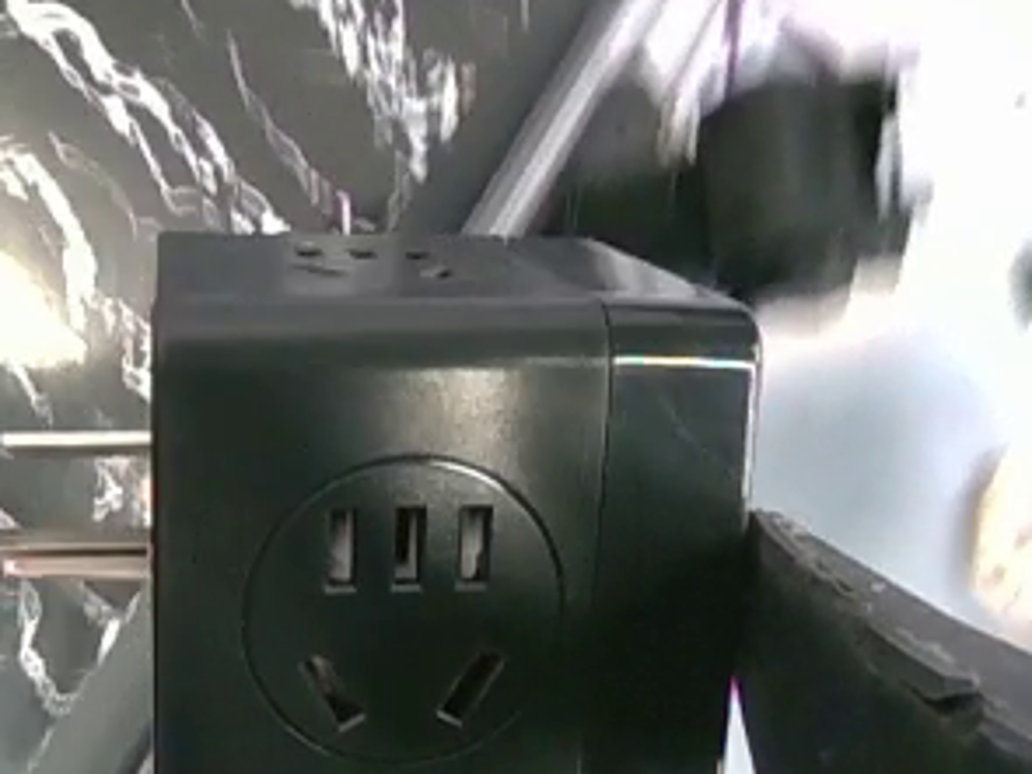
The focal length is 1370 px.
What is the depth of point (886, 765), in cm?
10.4
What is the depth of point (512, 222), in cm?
56.3
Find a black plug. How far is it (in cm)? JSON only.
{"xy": [453, 464], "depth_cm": 12.7}
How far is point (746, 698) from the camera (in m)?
0.14
